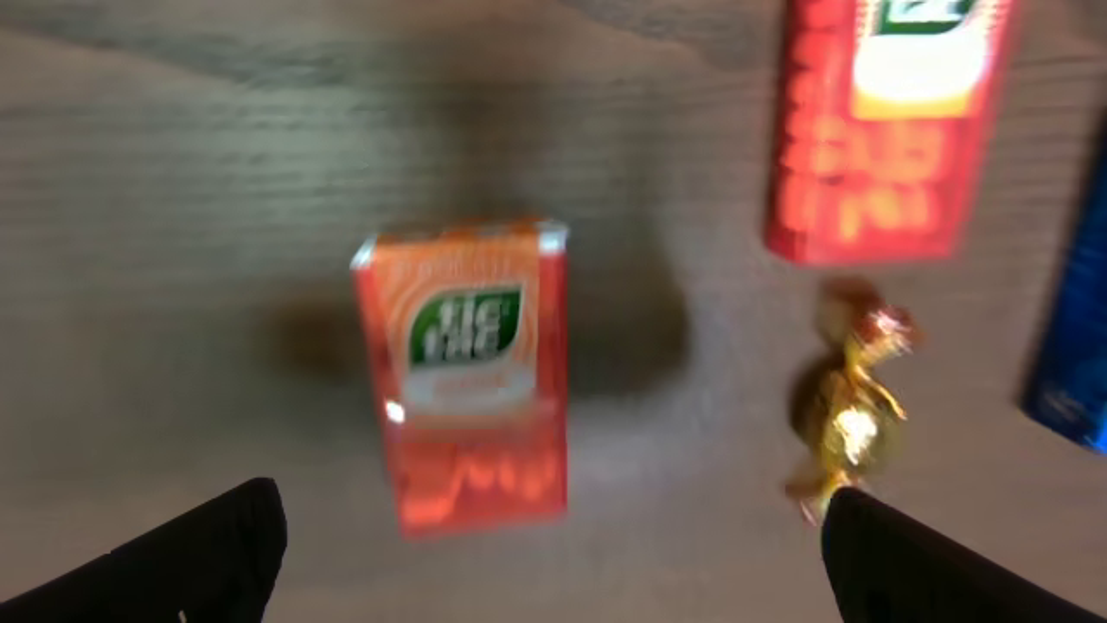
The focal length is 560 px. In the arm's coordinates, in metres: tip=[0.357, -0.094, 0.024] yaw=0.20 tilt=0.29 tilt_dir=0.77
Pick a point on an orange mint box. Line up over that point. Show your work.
Orange mint box: pixel (462, 362)
Where the gripper would land: (525, 458)
Gap right in the image ≈ -0.012 m
Gap up in the image ≈ 0.023 m
Image right, in the arm's axes = (cos(yaw), sin(yaw)) = (cos(0.20), sin(0.20)) = (0.980, 0.199)
Image up, in the arm's axes = (-sin(yaw), cos(yaw)) = (-0.199, 0.980)
Move = gap right * image right + gap up * image up = -0.012 * (0.980, 0.199) + 0.023 * (-0.199, 0.980) = (-0.016, 0.020) m
Goal = tip + move = (0.357, -0.094) + (-0.016, 0.020) = (0.341, -0.074) m
Length of the move = sqrt((-0.016)^2 + 0.020^2) = 0.026 m
Lined up to begin with (within 0.02 m)? 0.026 >= 0.02, so no
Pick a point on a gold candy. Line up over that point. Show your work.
Gold candy: pixel (850, 407)
Where the gripper would land: (525, 458)
Gap right in the image ≈ 0.079 m
Gap up in the image ≈ 0.001 m
Image right, in the arm's axes = (cos(yaw), sin(yaw)) = (cos(0.20), sin(0.20)) = (0.980, 0.199)
Image up, in the arm's axes = (-sin(yaw), cos(yaw)) = (-0.199, 0.980)
Move = gap right * image right + gap up * image up = 0.079 * (0.980, 0.199) + 0.001 * (-0.199, 0.980) = (0.077, 0.017) m
Goal = tip + move = (0.357, -0.094) + (0.077, 0.017) = (0.434, -0.077) m
Length of the move = sqrt(0.077^2 + 0.017^2) = 0.079 m
Lined up to begin with (within 0.02 m)? 0.079 >= 0.02, so no
